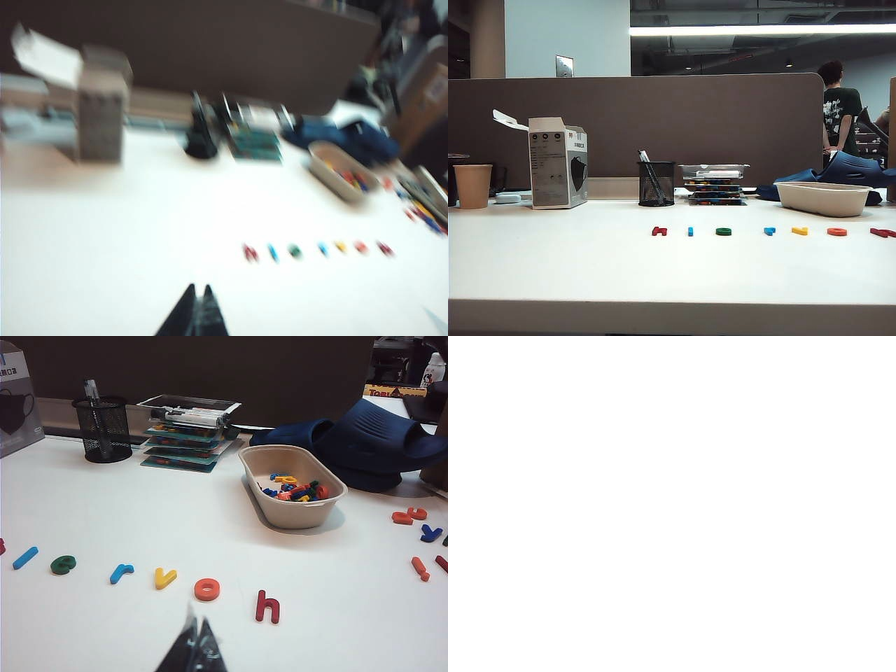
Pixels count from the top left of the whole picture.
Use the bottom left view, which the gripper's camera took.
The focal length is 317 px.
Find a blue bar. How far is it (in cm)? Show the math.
Position in the image: (26, 557)
Edges: (13, 567), (37, 548)
Size in the image = √((37 − 13)² + (567 − 548)²) = 31 px
Actual size ≈ 3.1 cm
Distance = focal length × actual size ÷ size in the image = 317 × 3.1 ÷ 31 = 31.7 cm
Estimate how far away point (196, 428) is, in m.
0.584
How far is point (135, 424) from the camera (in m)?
0.733
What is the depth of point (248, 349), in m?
0.624
